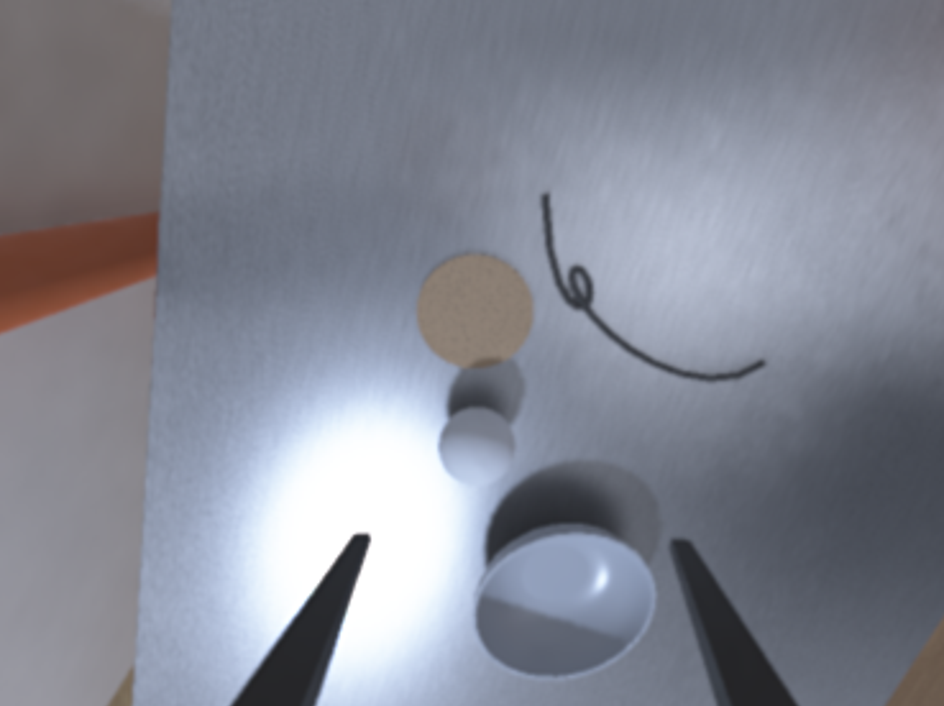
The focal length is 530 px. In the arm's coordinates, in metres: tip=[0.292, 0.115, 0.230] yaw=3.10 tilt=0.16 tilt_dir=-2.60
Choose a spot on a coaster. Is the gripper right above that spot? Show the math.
Coaster: pixel (474, 310)
Spot straight below the gripper: (476, 307)
Gap right in the image: about -0.002 m
Gap up in the image: about -0.003 m
Image right, in the arm's axes = (cos(yaw), sin(yaw)) = (cos(3.10), sin(3.10)) = (-0.999, 0.042)
Image up, in the arm's axes = (-sin(yaw), cos(yaw)) = (-0.042, -0.999)
Move = gap right * image right + gap up * image up = -0.002 * (-0.999, 0.042) + (-0.003) * (-0.042, -0.999) = (0.002, 0.003) m
Goal = tip + move = (0.292, 0.115) + (0.002, 0.003) = (0.294, 0.118) m
Length of the move = sqrt(0.002^2 + 0.003^2) = 0.004 m
Lined up (within 0.02 m)? 0.004 < 0.02, so yes
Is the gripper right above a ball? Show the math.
Ball: pixel (477, 446)
Spot straight below the gripper: (476, 307)
Gap right in the image: about -0.003 m
Gap up in the image: about -0.091 m
Image right, in the arm's axes = (cos(yaw), sin(yaw)) = (cos(3.10), sin(3.10)) = (-0.999, 0.042)
Image up, in the arm's axes = (-sin(yaw), cos(yaw)) = (-0.042, -0.999)
Move = gap right * image right + gap up * image up = -0.003 * (-0.999, 0.042) + (-0.091) * (-0.042, -0.999) = (0.007, 0.091) m
Goal = tip + move = (0.292, 0.115) + (0.007, 0.091) = (0.299, 0.206) m
Length of the move = sqrt(0.007^2 + 0.091^2) = 0.091 m
Lined up (within 0.02 m)? 0.091 >= 0.02, so no
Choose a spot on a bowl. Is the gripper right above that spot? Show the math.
Bowl: pixel (561, 602)
Spot straight below the gripper: (476, 307)
Gap right in the image: about 0.079 m
Gap up in the image: about -0.299 m
Image right, in the arm's axes = (cos(yaw), sin(yaw)) = (cos(3.10), sin(3.10)) = (-0.999, 0.042)
Image up, in the arm's axes = (-sin(yaw), cos(yaw)) = (-0.042, -0.999)
Move = gap right * image right + gap up * image up = 0.079 * (-0.999, 0.042) + (-0.299) * (-0.042, -0.999) = (-0.066, 0.302) m
Goal = tip + move = (0.292, 0.115) + (-0.066, 0.302) = (0.226, 0.417) m
Length of the move = sqrt((-0.066)^2 + 0.302^2) = 0.309 m
Lined up (within 0.02 m)? 0.309 >= 0.02, so no
